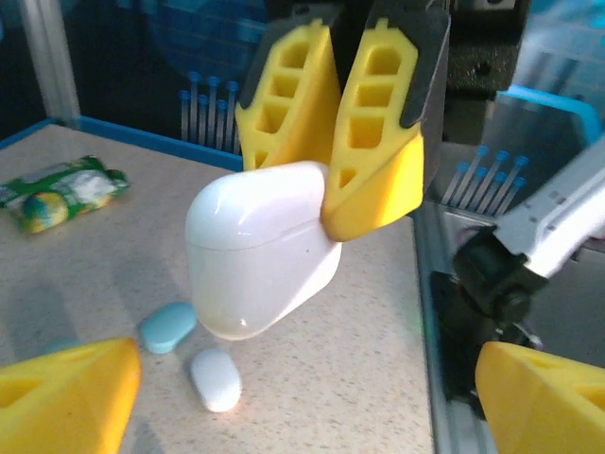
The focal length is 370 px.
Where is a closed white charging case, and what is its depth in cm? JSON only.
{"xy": [260, 250], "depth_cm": 8.9}
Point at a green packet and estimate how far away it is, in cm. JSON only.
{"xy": [61, 194], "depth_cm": 50.0}
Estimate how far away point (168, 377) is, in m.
0.366
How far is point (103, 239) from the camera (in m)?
0.492
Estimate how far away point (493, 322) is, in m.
0.413
